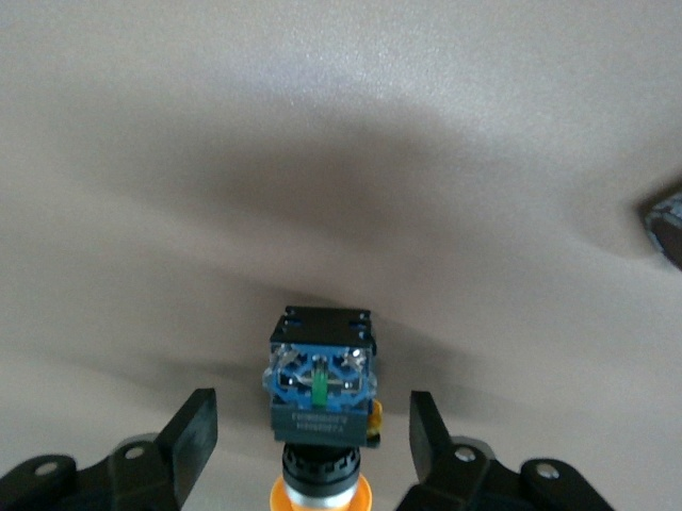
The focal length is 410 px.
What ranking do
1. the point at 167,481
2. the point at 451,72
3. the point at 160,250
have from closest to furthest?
the point at 167,481, the point at 451,72, the point at 160,250

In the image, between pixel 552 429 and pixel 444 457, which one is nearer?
pixel 444 457

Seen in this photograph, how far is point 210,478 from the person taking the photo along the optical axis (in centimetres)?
18.2

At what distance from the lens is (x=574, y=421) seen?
0.165 metres

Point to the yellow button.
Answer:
(364, 498)

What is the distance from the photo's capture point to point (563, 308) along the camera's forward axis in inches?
5.91

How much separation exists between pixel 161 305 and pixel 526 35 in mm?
155

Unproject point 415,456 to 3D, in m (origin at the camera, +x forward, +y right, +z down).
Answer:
(0.142, 0.025, 0.069)

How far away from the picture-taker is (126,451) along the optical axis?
0.111 m

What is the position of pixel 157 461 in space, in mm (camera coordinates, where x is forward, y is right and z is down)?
(108, -49, 54)

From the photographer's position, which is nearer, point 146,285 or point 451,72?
point 451,72

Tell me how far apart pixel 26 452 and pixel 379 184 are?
194 millimetres

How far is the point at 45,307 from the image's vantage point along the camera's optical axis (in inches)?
6.28

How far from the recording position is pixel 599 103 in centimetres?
12.9

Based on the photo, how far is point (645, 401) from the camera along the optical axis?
161 mm

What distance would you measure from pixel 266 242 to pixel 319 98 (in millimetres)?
52

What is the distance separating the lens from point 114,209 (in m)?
0.146

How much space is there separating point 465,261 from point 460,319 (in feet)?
0.075
